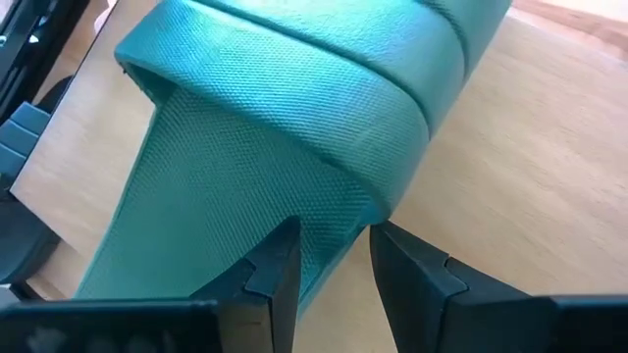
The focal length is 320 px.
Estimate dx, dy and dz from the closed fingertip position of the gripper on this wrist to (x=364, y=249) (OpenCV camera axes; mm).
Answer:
(33, 44, 160)

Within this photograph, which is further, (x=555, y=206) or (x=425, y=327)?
(x=555, y=206)

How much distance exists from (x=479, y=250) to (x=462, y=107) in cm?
11.6

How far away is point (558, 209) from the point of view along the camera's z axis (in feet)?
0.784

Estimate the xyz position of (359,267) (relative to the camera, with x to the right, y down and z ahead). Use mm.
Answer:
(39, 77, 268)

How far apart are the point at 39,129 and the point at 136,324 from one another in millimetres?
369

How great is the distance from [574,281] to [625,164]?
0.310 ft

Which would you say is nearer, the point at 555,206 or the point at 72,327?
the point at 72,327

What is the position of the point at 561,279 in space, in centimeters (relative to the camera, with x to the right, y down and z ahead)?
(18.5, 7.7, 23.4)

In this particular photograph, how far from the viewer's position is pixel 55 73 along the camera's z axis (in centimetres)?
37.1

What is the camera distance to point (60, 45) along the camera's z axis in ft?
1.207

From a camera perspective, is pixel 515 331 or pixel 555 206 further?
pixel 555 206

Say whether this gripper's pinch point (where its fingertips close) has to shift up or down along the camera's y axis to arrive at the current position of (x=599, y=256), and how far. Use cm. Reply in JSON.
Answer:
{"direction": "down", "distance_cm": 4.0}

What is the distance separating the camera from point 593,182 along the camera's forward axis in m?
0.236

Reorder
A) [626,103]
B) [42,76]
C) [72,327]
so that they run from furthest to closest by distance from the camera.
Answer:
[42,76] → [626,103] → [72,327]

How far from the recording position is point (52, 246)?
0.339 metres

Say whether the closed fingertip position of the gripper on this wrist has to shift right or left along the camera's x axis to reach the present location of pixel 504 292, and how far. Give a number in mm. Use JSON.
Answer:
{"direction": "right", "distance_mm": 25}

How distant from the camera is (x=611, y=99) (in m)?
0.239

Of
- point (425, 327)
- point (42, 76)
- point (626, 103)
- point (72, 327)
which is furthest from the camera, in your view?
point (42, 76)

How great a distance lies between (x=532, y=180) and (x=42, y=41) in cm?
51.5

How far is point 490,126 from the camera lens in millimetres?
256

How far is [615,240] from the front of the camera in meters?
0.229

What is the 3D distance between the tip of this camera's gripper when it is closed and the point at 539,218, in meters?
0.210

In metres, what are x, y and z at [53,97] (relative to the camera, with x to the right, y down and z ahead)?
(-0.295, -0.089, 0.358)

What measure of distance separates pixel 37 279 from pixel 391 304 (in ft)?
1.382

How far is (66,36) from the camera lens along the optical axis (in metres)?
0.367

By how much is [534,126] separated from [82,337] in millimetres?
298
